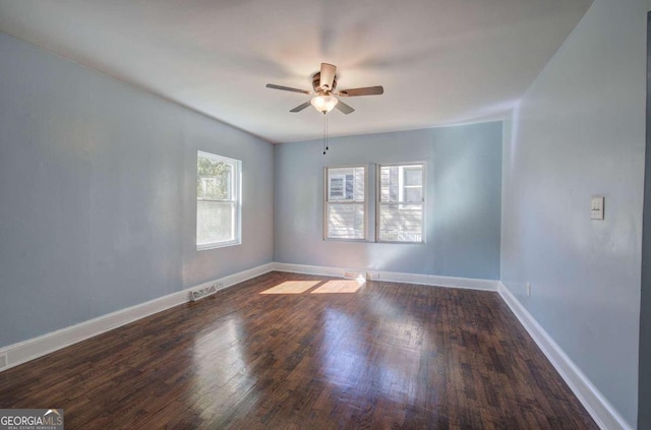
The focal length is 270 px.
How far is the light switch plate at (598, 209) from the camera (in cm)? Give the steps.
Opposite edges: (597, 195), (597, 220)
Actual size ≈ 14.9 cm
Apparent size = 220 − 195 = 25 px
Depth = focal length × actual size / apparent size = 270 × 14.9 / 25 = 160.9 cm
